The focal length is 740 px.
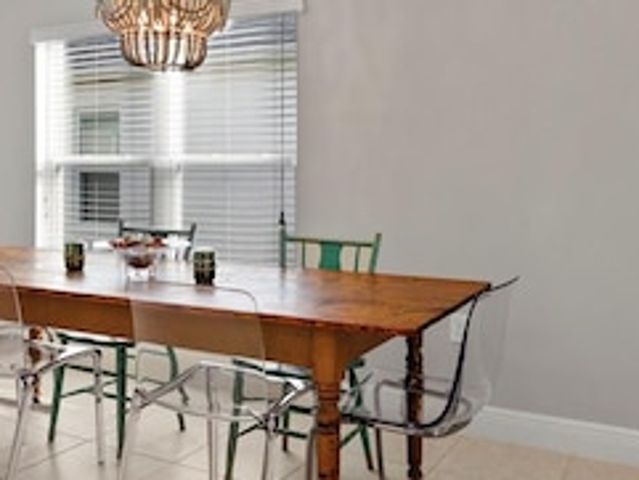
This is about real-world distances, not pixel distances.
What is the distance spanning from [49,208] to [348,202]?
2165 mm

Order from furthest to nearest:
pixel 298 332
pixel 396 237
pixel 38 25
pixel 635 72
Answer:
pixel 38 25
pixel 396 237
pixel 635 72
pixel 298 332

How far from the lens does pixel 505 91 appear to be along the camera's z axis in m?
3.25

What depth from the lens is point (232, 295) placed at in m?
2.39

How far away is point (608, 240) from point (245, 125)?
190 centimetres

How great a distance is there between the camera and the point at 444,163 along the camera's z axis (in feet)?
11.2

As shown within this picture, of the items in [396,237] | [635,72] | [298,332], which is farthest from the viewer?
[396,237]

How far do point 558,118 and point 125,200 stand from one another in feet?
8.35

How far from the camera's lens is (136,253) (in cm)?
282

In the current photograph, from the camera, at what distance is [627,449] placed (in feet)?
10.2

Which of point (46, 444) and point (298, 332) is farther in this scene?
point (46, 444)

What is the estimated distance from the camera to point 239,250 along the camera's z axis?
13.3 feet

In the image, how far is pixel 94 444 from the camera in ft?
10.7

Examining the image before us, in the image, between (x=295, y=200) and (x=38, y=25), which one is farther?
(x=38, y=25)

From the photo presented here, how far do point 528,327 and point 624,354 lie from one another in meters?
0.39

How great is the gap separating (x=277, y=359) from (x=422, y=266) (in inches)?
57.5

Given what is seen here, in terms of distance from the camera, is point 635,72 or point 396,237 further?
point 396,237

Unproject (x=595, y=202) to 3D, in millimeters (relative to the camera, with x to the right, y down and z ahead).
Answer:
(1141, -161, 3124)

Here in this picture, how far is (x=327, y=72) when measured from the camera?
3644 mm

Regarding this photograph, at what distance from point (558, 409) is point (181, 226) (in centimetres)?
223

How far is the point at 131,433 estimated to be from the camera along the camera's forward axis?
7.42ft

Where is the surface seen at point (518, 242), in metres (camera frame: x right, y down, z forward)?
(0.86, 0.00, 3.28)

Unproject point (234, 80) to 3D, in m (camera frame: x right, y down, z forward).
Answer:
(-0.46, -0.87, 3.96)
